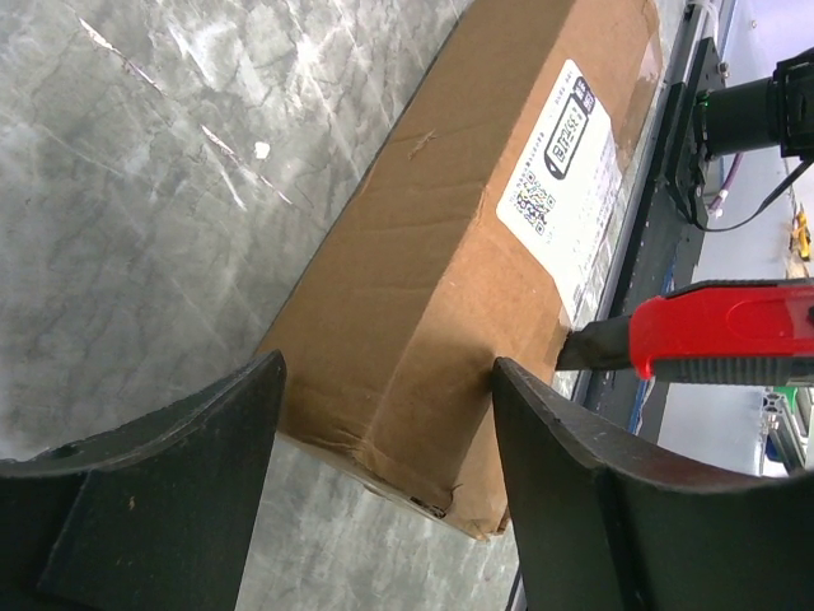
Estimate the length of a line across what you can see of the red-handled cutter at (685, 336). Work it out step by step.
Real span ≈ 3.0 cm
Edge pixels: (685, 289), (685, 382)
Span in pixels = 382 − 289 = 93 px
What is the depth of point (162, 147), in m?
0.155
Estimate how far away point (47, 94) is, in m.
0.134
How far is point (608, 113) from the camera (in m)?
0.197
